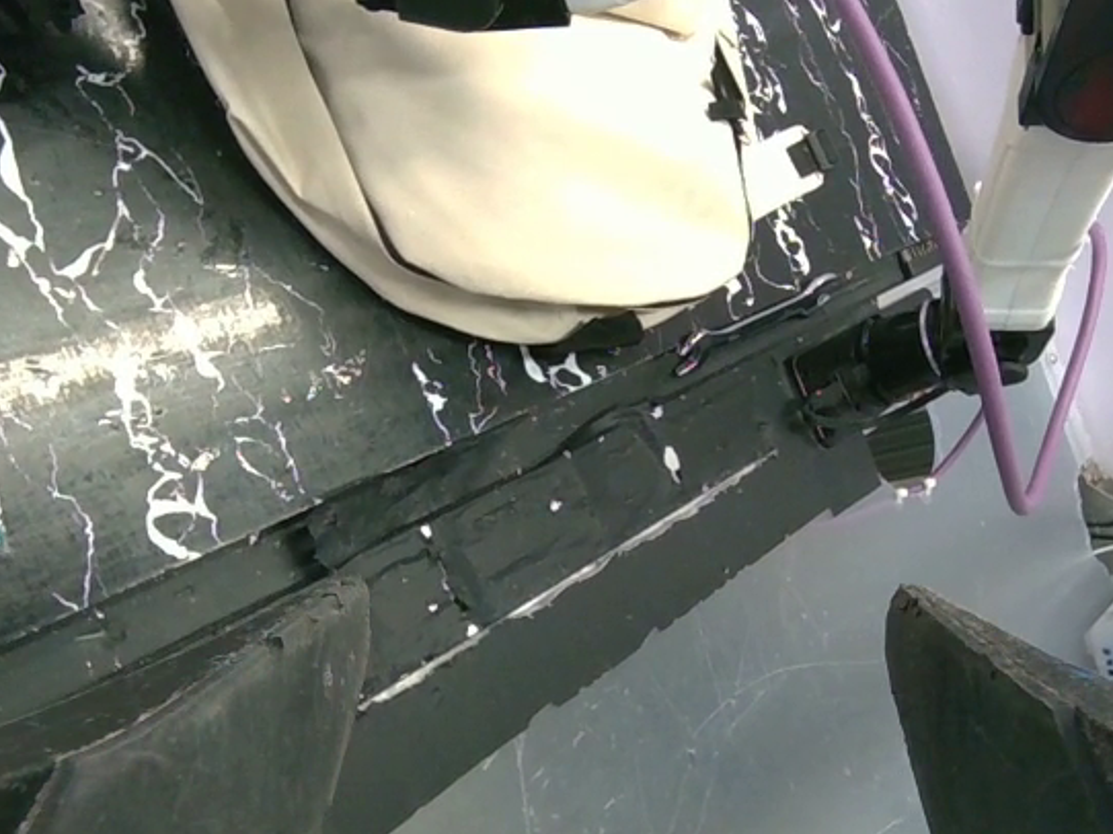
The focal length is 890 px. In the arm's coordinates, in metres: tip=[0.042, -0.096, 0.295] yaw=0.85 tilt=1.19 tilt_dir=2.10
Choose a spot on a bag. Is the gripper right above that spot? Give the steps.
Bag: at (528, 175)
Spot straight below the gripper: (204, 642)
Gap right in the image ≈ 0.113 m
Gap up in the image ≈ 0.228 m
Image right, in the arm's axes = (cos(yaw), sin(yaw)) = (cos(0.85), sin(0.85)) = (0.660, 0.751)
Image up, in the arm's axes = (-sin(yaw), cos(yaw)) = (-0.751, 0.660)
Move = gap right × image right + gap up × image up = 0.113 × (0.660, 0.751) + 0.228 × (-0.751, 0.660) = (-0.097, 0.235) m
Goal = tip + move = (0.042, -0.096) + (-0.097, 0.235) = (-0.055, 0.139) m
Length of the move = √((-0.097)² + 0.235²) = 0.254 m
Lined up (within 0.02 m)? 0.254 ≥ 0.02, so no
